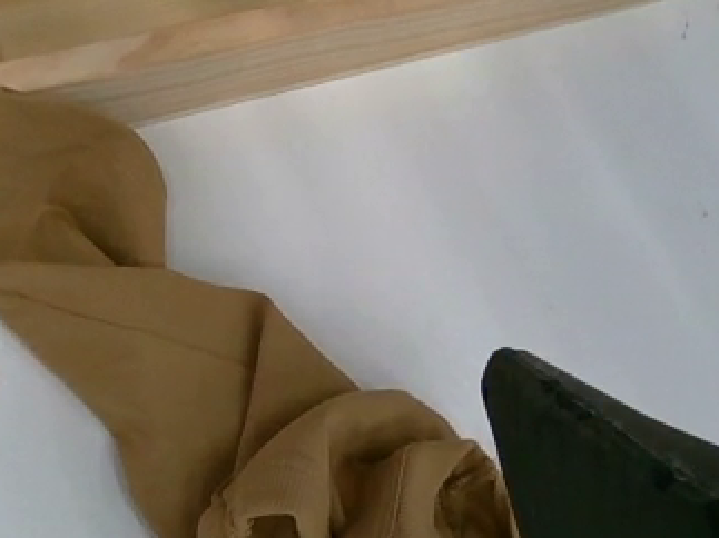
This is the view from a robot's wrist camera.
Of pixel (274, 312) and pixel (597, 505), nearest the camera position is pixel (597, 505).
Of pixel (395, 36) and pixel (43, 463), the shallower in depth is pixel (43, 463).
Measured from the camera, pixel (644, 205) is 48.3 cm away.
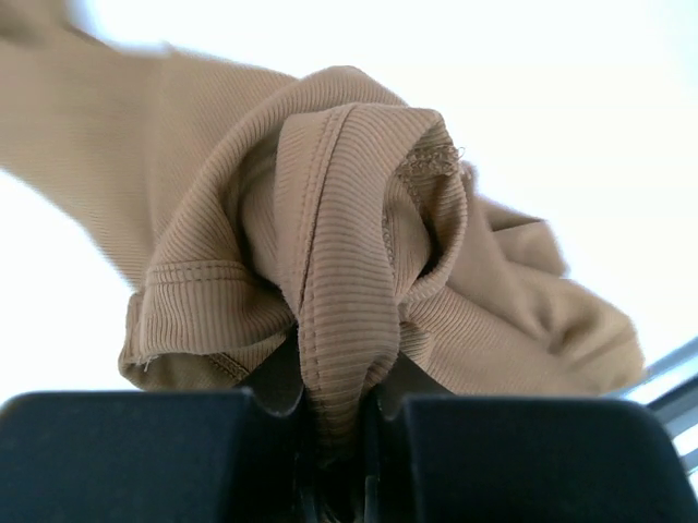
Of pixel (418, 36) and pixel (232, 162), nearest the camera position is pixel (232, 162).
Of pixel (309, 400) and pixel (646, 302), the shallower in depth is pixel (309, 400).
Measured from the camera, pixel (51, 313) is 18.5 cm away.
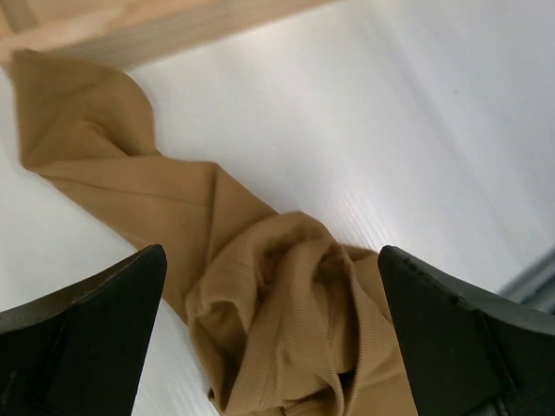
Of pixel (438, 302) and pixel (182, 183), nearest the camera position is pixel (438, 302).
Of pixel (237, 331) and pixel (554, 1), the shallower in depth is pixel (237, 331).
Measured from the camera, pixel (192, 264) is 25.7 cm away.
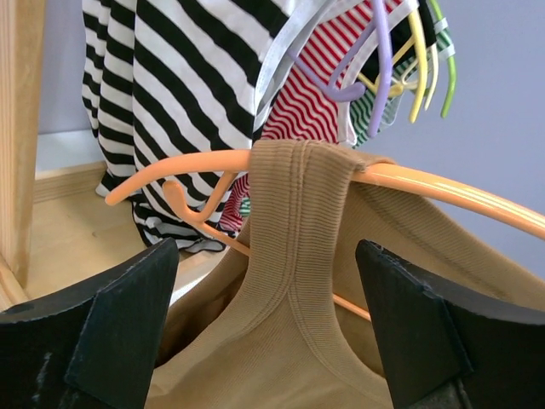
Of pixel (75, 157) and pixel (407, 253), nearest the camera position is pixel (407, 253).
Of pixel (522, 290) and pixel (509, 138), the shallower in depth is pixel (522, 290).
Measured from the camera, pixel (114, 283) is 9.3 cm away.
